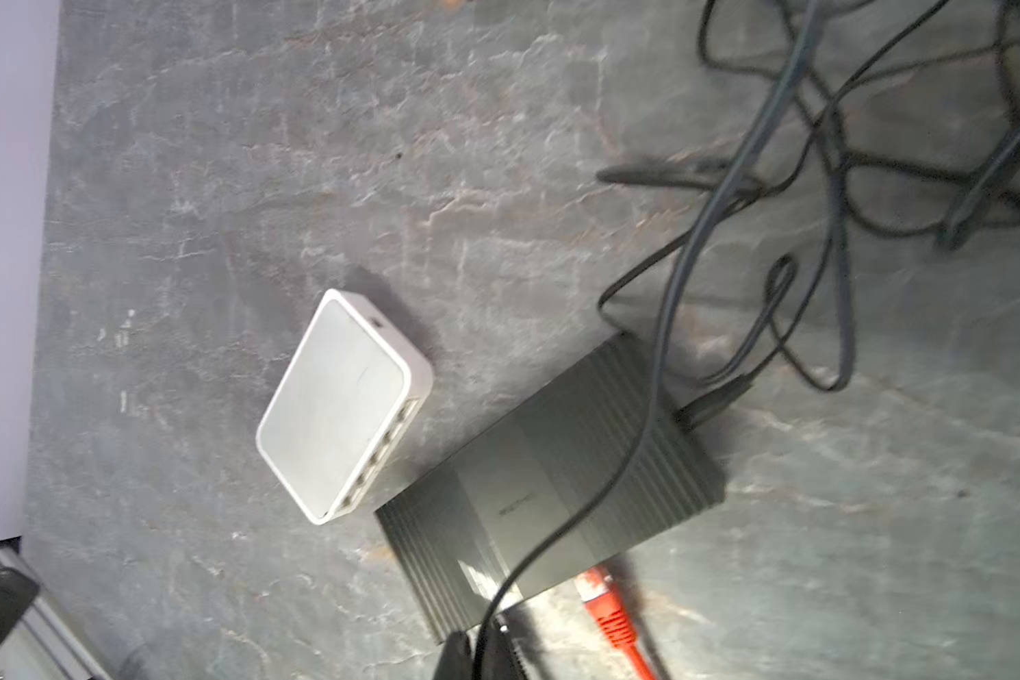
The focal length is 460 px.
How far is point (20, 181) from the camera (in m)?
0.444
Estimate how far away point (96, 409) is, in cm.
40.3
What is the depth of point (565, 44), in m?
0.199
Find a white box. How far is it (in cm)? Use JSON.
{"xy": [359, 378], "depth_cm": 23.5}
